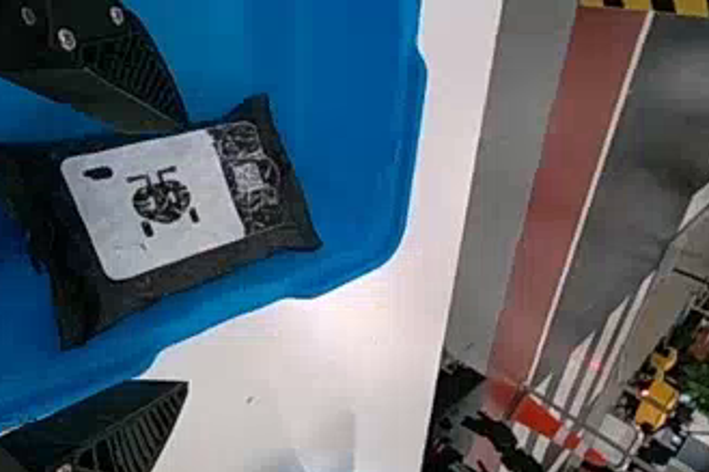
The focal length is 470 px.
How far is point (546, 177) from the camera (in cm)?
257.8
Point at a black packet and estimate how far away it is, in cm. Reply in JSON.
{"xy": [98, 298], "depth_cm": 19.8}
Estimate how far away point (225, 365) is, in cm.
34.4
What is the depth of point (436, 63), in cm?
36.2
